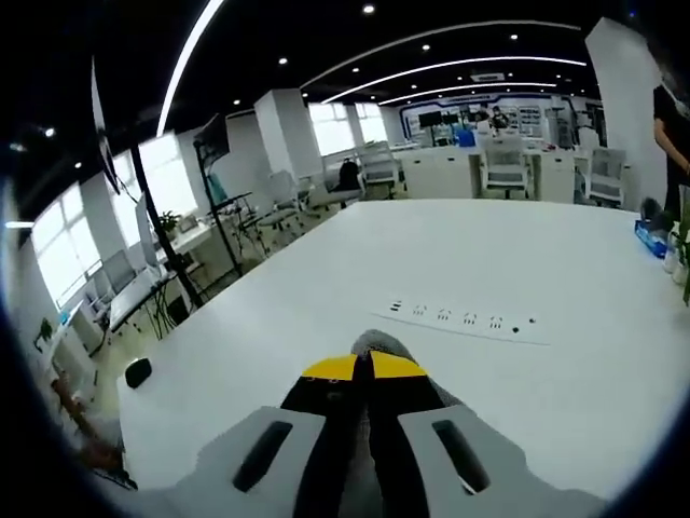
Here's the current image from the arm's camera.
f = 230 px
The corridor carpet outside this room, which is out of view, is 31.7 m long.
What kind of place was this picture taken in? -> It was taken in an open-plan office with a dark ceiling and bright strip lights.
Any idea how far the white power strip at (464, 322) is from the spot at (371, 196) in metres? No need to be exact. Return JSON. -> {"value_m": 2.8}
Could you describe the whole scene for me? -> A gripper with yellow-and-black fingers reaches over a large, mostly empty white table. Behind it are office chairs, more desks and bright windows under a black ceiling with curved light strips. A person in dark clothing stands at the right edge.
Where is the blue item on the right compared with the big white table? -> On top of the table, near its right edge
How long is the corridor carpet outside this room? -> 31.7 m
